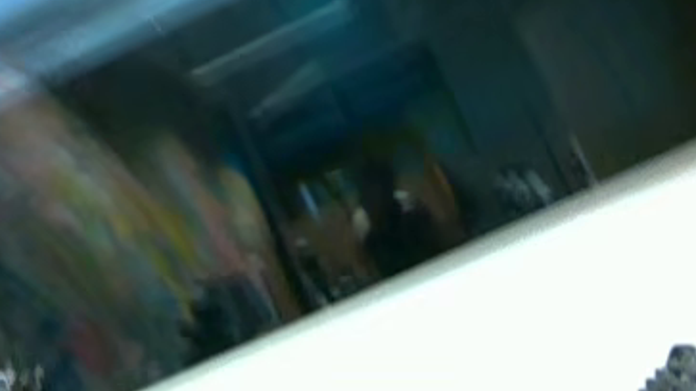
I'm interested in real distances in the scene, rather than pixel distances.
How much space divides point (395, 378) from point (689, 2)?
634 mm

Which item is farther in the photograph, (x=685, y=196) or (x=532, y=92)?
(x=532, y=92)

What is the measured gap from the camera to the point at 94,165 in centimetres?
95.5

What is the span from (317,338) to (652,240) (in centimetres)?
39.2

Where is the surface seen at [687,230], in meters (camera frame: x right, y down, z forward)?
(0.374, 0.039, 0.697)

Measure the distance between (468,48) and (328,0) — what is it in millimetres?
221

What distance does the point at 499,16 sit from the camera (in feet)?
2.937

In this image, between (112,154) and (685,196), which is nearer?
(685,196)

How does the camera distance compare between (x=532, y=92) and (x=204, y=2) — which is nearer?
(x=532, y=92)

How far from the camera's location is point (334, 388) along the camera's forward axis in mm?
721

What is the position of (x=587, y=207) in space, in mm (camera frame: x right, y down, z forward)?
(273, 14, 719)

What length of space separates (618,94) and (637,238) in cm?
24.7

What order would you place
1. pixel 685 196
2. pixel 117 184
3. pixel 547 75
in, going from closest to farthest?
1. pixel 685 196
2. pixel 547 75
3. pixel 117 184

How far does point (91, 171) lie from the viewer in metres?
0.954

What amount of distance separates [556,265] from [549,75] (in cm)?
30.4

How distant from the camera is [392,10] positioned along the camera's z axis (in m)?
0.921

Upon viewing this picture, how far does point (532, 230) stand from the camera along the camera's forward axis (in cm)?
72.3

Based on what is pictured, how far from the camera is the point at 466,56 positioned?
90.2 centimetres

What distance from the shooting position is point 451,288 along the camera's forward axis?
0.717 meters

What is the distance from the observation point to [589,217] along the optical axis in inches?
27.91

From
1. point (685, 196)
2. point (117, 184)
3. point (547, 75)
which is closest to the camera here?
point (685, 196)

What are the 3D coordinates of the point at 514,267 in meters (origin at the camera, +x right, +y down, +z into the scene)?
(0.188, 0.081, 0.711)

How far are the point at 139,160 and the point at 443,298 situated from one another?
520 mm
